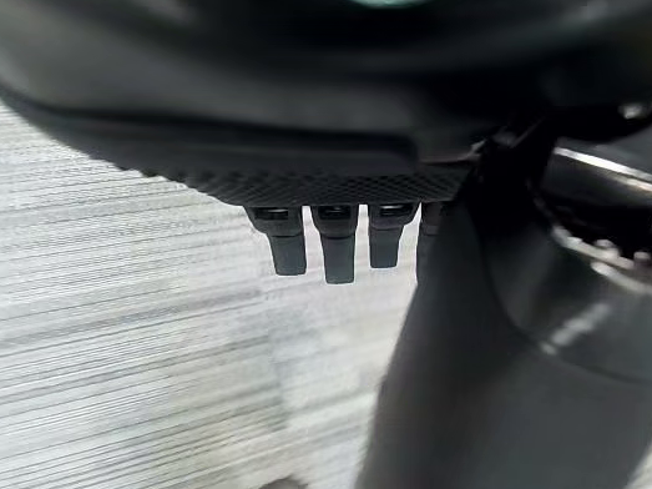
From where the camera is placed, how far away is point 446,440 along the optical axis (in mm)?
68

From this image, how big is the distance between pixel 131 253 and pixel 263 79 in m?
0.542

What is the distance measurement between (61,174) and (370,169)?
60.4 cm

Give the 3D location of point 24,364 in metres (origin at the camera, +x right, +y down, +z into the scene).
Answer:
(-0.352, 0.141, 0.484)

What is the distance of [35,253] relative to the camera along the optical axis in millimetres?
518

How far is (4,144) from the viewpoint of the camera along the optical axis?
547 millimetres

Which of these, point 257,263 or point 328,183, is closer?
point 328,183

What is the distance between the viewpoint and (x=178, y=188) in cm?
56.5

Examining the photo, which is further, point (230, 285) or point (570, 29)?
point (230, 285)

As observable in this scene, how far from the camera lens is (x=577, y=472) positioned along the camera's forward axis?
0.189ft

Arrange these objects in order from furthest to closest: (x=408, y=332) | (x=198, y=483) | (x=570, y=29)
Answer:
(x=198, y=483), (x=408, y=332), (x=570, y=29)

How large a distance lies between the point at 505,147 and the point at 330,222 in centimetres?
7.4

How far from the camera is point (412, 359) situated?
0.244 ft

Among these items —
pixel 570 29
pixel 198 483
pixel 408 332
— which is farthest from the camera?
pixel 198 483

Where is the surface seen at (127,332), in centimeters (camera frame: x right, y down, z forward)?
(-24.7, 11.1, 50.6)

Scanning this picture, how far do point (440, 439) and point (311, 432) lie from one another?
479 millimetres

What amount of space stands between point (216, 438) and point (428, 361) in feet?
1.621

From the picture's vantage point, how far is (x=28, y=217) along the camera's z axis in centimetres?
52.8

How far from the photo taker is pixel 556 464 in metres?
0.058

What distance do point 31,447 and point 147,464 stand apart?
12.7 cm

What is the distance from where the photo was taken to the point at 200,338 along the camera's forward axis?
514 millimetres

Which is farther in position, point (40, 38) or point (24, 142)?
point (24, 142)

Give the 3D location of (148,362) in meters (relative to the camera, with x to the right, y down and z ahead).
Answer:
(-0.219, 0.147, 0.500)
